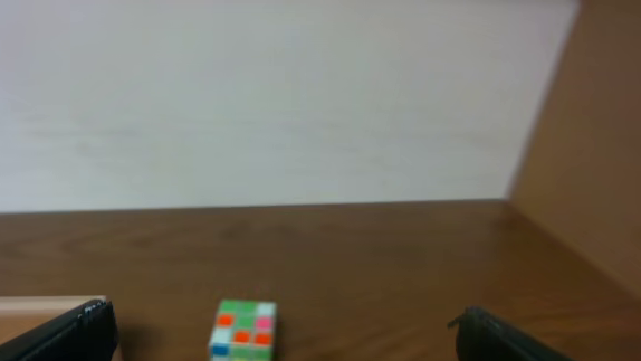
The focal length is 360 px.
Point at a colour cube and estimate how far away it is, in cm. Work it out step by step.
Position in the image: (244, 331)
Edges: (210, 340), (272, 345)
Size in the image = √((272 - 210)² + (345 - 340)²) = 62 px
True size ≈ 5.6 cm
Distance = focal length · true size / size in the image = 360 · 5.6 / 62 = 32.5 cm
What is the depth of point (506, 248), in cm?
57.3
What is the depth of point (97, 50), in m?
0.527
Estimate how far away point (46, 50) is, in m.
0.519
